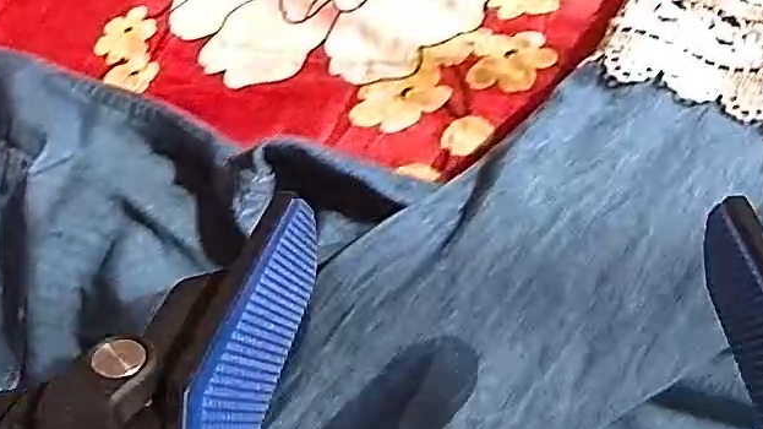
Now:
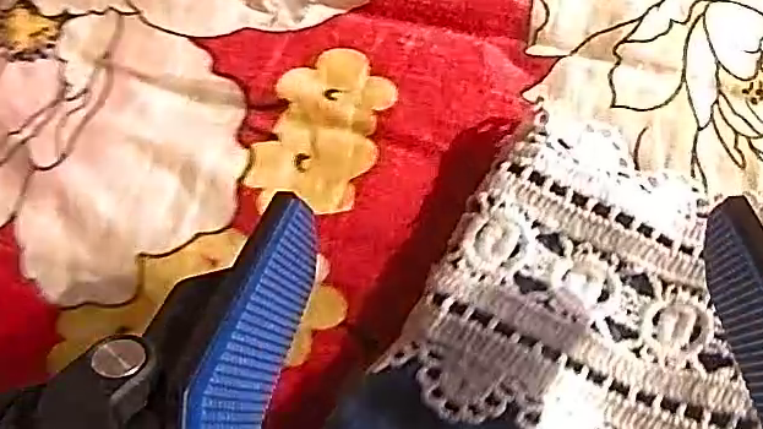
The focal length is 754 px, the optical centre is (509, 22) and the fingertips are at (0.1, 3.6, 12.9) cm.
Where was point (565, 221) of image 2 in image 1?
out of view
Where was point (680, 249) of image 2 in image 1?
[755, 5]
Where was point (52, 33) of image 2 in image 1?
out of view
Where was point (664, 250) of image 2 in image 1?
[745, 5]
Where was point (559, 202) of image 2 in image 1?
out of view
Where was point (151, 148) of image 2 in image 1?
out of view
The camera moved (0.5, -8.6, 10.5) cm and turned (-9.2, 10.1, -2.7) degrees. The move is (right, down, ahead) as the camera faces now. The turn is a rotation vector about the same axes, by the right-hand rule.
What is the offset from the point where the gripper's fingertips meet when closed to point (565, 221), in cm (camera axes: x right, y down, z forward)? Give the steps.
In image 1: out of view, so can't triangulate
Depth: about 14.3 cm
Right of the camera = (x - centre x) * depth / focal length = (565 - 509) * 14.3 / 754 = 1.1 cm
Down from the camera = (y - centre y) * depth / focal length = (221 - 22) * 14.3 / 754 = 3.8 cm
Offset = (right, down, depth) - fingertips = (1.1, 3.8, 14.3) - (0.1, 3.6, 12.9) = (1.0, 0.2, 1.4) cm
If I closed now, would that point be between the fingertips? maybe
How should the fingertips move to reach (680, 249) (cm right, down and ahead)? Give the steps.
In image 1: (755, 5)
Lens distortion: small
Without the rotation = (755, 5) rotated by (9.2, -10.1, 2.7) degrees = (620, -106)
Disparity in y = -106 - 249 = -355 px
Pixels from centre = -106 - 22 = -128 px
Depth = (focal length * move down - pixels from centre * move ahead) / disparity = (754 * (-8.6) - (-128) * 10.5) / (-355) = (-6484.4 - (-1344)) / (-355) = -5140.4 / (-355) = 14.5 cm
Right of the camera: about 3.5 cm
Down from the camera: about 4.6 cm
Offset = (right, down, depth) - fingertips = (3.5, 4.6, 14.5) - (0.1, 3.6, 12.9) = (3.4, 1.0, 1.6) cm
If I closed now, would that point be between the fingertips? maybe
